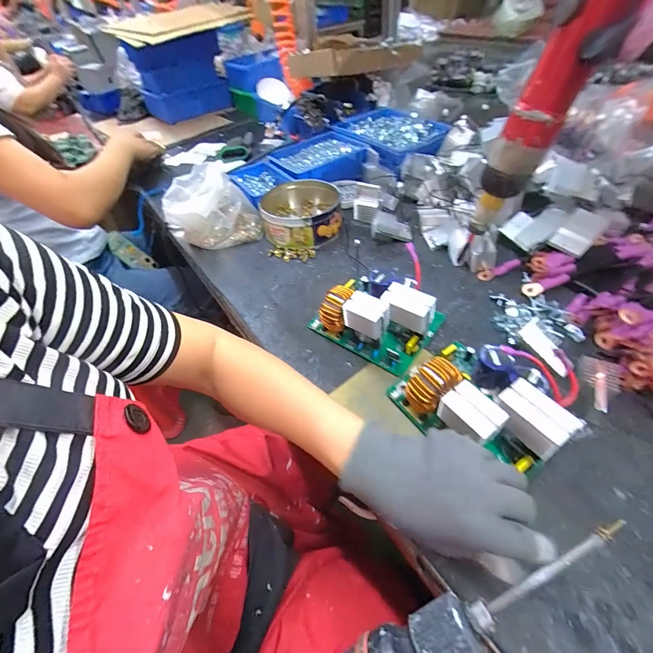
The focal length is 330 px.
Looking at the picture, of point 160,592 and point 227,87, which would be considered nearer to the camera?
point 160,592

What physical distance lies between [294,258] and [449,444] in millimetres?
418

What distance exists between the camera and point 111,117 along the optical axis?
1.285 metres

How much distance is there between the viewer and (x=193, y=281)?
88.7 centimetres

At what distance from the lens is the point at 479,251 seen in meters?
0.497

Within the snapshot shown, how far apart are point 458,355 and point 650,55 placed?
5.722ft

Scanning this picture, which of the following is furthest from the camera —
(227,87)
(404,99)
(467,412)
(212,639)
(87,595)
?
(227,87)

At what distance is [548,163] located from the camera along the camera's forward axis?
1.792ft

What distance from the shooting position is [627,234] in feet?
1.703

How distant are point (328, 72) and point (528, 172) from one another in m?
0.737

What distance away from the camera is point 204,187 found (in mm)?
578

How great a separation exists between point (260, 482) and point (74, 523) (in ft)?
1.100

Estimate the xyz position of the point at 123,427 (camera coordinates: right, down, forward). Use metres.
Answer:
(-0.141, 0.070, 0.230)

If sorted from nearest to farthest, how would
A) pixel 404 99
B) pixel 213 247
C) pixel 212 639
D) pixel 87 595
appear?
pixel 87 595 < pixel 212 639 < pixel 213 247 < pixel 404 99

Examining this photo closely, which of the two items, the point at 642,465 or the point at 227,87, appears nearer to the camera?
the point at 642,465

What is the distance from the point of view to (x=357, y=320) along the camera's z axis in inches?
15.45

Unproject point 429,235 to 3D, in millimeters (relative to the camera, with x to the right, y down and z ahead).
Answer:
(181, -160, 582)

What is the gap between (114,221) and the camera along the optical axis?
1.255 metres

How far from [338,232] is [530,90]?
15.10 inches

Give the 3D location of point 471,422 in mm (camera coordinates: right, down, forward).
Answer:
(123, 82, 281)

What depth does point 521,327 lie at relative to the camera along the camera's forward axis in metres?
0.419

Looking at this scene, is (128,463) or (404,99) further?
(404,99)

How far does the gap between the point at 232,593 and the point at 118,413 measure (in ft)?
0.849
